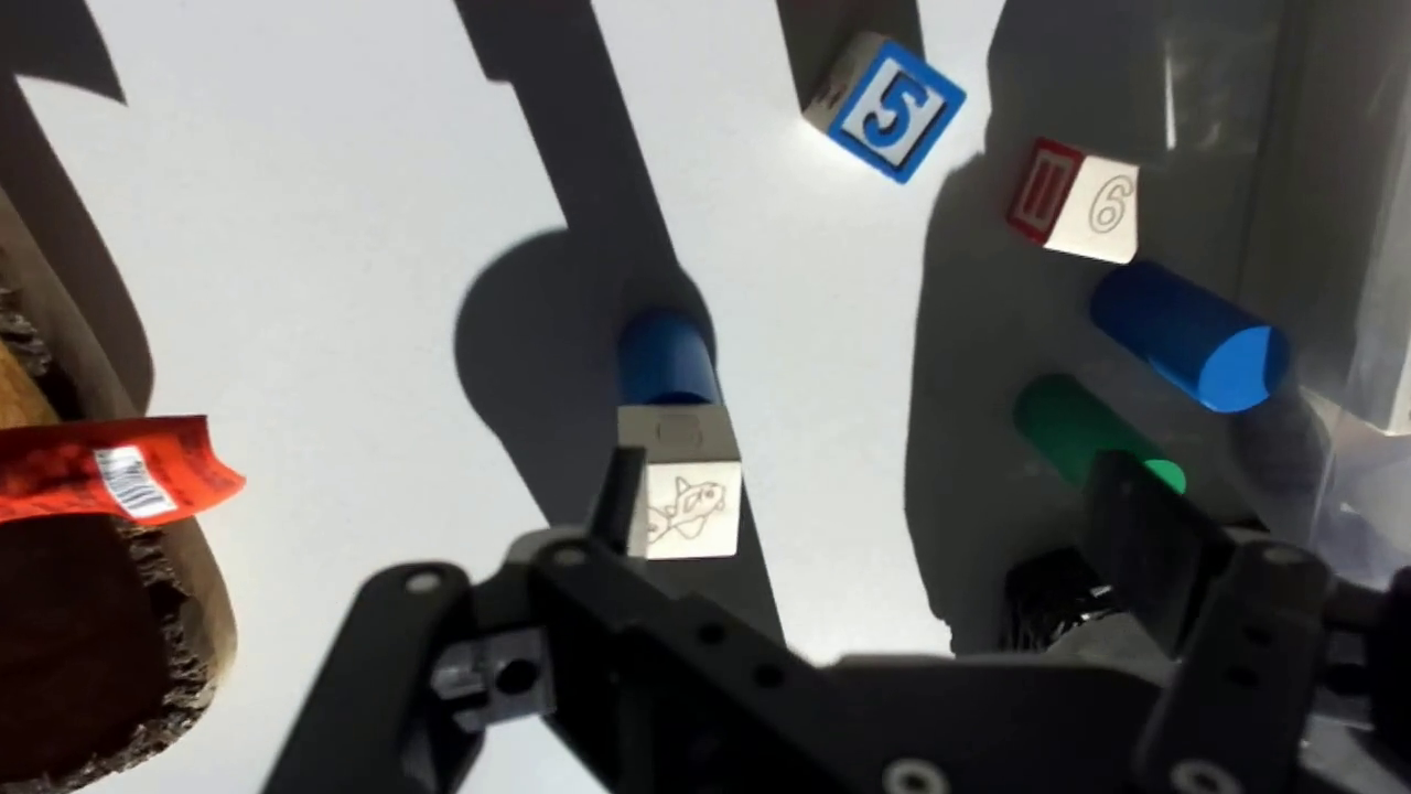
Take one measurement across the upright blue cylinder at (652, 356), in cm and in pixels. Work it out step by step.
Physical size ≈ 3.0 cm
Opposite edges: (616, 358), (711, 354)
Size in pixels = √((711 − 616)² + (358 − 354)²) = 95 px
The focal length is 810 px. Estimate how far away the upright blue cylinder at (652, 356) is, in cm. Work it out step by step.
Depth = focal length × physical size / size in pixels = 810 × 3.0 / 95 = 25.6 cm
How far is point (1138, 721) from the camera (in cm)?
8.5
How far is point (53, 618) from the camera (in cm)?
27.1
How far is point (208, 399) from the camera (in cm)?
26.7
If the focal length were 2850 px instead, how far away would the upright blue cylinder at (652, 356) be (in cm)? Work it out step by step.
Depth = focal length × physical size / size in pixels = 2850 × 3.0 / 95 = 90.0 cm
